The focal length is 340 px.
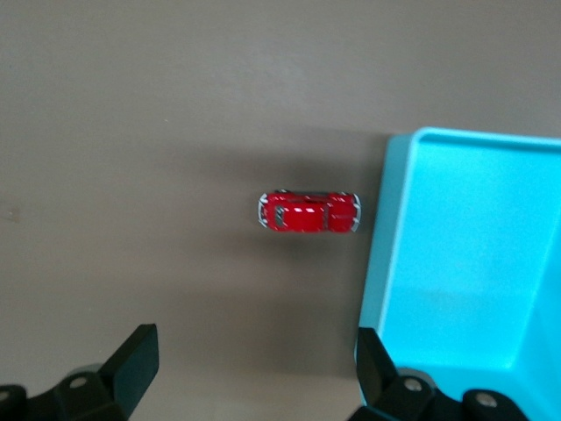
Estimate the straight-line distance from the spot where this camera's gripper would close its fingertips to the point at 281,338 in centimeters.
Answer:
30.8

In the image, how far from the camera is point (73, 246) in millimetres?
419

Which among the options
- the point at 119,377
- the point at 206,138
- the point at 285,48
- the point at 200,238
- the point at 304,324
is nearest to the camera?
the point at 119,377

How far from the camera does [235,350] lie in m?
0.46

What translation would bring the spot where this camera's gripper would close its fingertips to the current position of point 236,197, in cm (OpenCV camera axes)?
(-4.4, -7.6, 23.9)

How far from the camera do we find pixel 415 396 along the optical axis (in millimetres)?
99

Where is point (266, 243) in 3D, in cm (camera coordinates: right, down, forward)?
(-2.0, 3.9, 41.8)

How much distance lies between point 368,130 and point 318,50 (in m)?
0.10

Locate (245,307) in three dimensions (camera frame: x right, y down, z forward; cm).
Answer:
(-4.8, 12.4, 44.0)

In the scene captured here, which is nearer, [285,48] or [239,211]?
[285,48]

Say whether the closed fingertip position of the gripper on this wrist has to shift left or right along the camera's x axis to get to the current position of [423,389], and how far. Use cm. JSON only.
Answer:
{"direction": "right", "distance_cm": 5.3}

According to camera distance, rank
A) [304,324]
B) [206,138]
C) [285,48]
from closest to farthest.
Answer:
1. [285,48]
2. [206,138]
3. [304,324]

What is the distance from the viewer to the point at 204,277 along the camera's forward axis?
42.9cm

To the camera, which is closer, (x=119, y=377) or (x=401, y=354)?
(x=119, y=377)

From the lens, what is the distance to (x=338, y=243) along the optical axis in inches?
16.42

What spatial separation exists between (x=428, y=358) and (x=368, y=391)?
39.2 cm

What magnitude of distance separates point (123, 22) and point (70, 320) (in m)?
0.37

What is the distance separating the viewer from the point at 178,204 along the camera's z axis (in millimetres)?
405

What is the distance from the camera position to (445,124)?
0.38m

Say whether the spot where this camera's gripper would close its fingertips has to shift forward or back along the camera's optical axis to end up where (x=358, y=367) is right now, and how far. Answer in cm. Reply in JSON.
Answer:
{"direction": "back", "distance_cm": 2.1}

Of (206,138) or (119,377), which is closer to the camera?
(119,377)

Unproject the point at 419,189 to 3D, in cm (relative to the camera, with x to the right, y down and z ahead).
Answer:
(16.1, -2.6, 39.9)

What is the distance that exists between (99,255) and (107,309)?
75 mm

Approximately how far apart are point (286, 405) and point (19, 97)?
0.51 meters

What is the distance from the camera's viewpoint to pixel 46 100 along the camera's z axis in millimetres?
374

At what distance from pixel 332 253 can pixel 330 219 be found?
0.06m

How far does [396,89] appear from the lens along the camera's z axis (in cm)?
37.0
